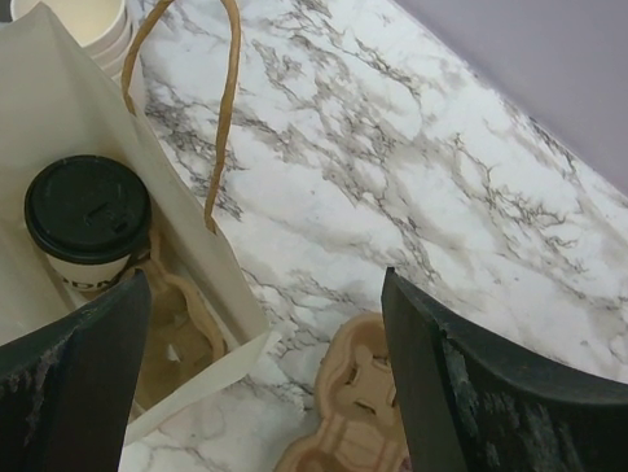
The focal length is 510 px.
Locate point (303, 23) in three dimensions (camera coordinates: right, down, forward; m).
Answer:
(-0.013, -0.253, 0.599)

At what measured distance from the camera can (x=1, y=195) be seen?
0.357 m

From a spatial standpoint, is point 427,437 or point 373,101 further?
point 373,101

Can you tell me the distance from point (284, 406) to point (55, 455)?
0.405 metres

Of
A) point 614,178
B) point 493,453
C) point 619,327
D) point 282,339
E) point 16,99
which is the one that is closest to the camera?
point 493,453

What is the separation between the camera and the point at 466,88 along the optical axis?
0.600 metres

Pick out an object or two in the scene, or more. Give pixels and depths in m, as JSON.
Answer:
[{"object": "takeout coffee", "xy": [89, 209], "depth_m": 0.362}]

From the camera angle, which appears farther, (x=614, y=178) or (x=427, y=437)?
(x=614, y=178)

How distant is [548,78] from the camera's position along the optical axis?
1.816ft

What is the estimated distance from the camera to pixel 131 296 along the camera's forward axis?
12.8 centimetres

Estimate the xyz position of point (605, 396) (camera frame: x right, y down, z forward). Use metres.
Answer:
(0.036, 0.020, 0.065)

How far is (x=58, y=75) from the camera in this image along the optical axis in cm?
30.0

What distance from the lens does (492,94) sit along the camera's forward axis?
0.602 m

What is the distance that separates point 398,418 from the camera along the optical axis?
0.457 m

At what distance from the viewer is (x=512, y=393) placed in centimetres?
6.8

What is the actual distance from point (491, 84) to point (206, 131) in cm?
33.9

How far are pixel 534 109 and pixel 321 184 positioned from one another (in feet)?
0.883

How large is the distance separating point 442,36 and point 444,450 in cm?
60.5
